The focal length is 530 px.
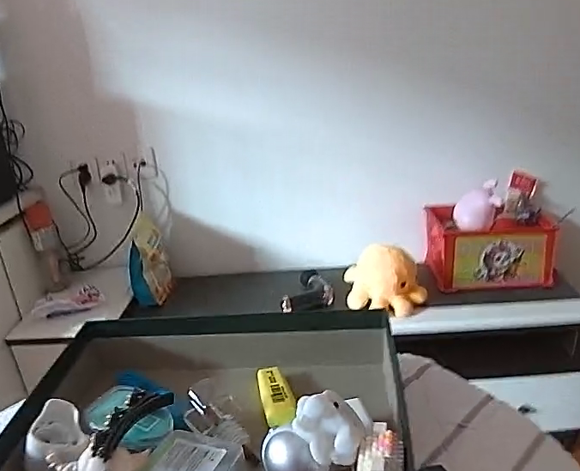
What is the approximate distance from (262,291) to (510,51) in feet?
3.147

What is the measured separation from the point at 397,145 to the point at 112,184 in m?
0.792

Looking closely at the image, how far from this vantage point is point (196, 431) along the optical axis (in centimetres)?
35.2

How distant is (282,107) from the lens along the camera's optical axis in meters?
1.383

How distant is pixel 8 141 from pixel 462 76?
130.5 cm

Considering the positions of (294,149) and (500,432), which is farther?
(294,149)

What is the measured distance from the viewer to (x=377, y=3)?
51.05 inches

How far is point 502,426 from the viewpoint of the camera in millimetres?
365

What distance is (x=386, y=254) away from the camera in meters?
1.210

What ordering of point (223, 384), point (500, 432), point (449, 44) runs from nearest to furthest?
1. point (500, 432)
2. point (223, 384)
3. point (449, 44)

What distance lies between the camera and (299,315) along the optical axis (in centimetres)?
45.5

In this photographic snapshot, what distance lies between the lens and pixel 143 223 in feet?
4.575

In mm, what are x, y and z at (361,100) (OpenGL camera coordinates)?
(198, 357, -1371)

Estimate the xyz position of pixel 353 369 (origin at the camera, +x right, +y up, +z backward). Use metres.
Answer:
(0.058, -0.115, -0.456)

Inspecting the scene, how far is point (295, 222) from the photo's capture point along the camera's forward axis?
1.470 m

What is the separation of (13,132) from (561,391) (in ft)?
5.441

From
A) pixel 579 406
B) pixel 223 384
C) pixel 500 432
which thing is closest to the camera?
pixel 500 432

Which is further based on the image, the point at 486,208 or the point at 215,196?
the point at 215,196

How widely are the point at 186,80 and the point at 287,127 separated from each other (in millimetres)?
295

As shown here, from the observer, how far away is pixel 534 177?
141.1 cm

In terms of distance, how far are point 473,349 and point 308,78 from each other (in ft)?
2.580

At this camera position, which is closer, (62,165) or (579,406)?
(579,406)

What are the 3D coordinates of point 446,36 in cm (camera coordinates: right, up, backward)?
(43.6, 53.7, -131.3)
